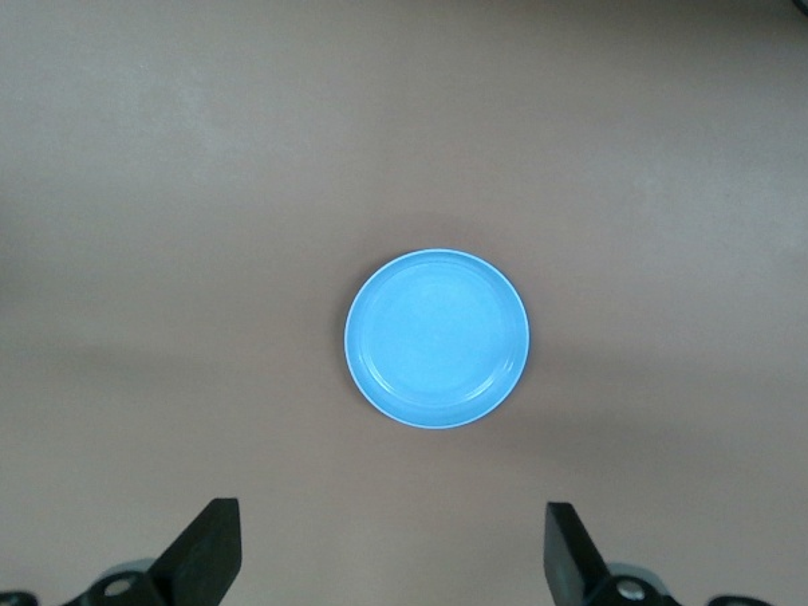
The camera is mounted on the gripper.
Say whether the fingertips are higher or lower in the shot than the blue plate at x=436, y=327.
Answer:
lower
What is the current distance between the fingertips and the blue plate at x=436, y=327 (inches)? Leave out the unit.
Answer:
16.1
